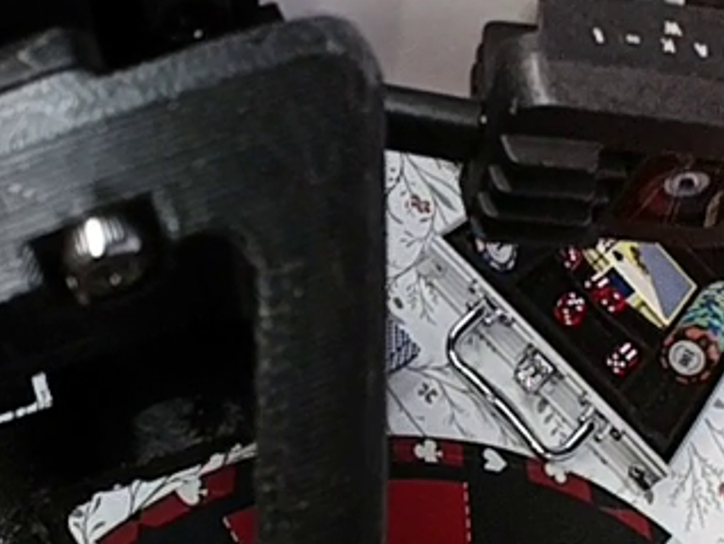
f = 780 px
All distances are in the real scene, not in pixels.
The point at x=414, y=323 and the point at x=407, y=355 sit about 0.047 m from each other.
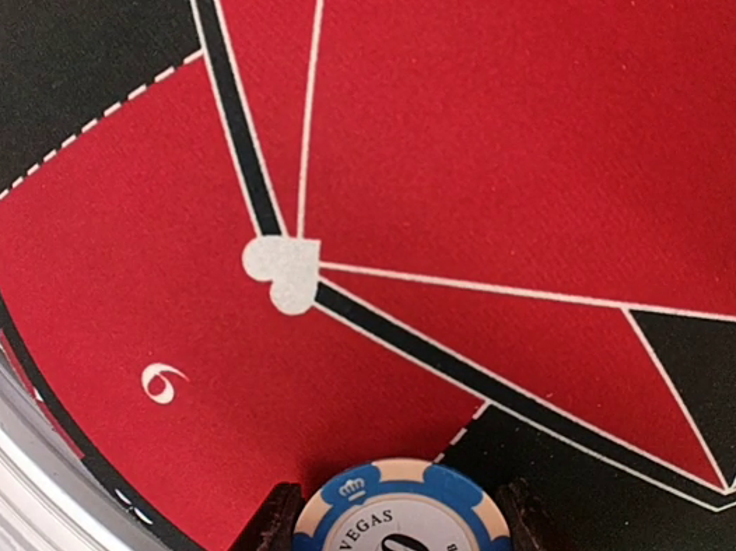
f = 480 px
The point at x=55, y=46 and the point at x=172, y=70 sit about 0.038 m from each other.
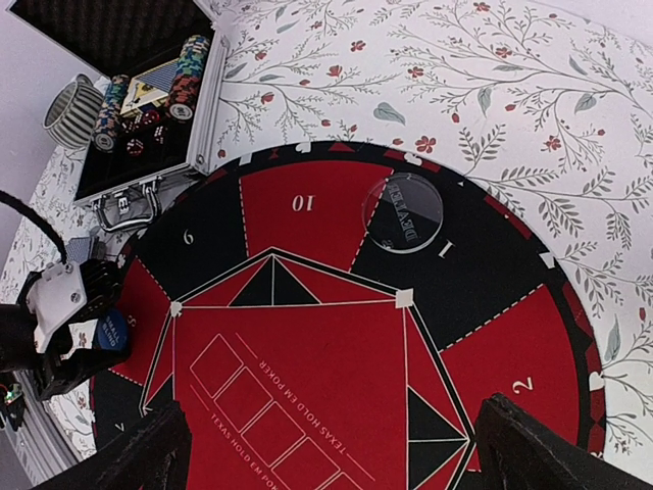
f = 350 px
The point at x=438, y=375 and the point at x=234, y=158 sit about 0.263 m from each other.
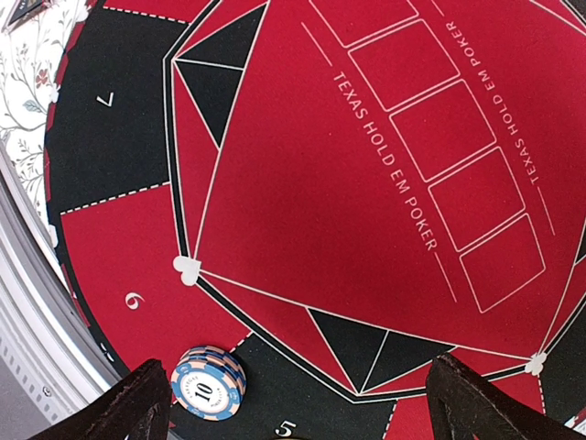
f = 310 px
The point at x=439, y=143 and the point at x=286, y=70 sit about 0.080 m from each other.
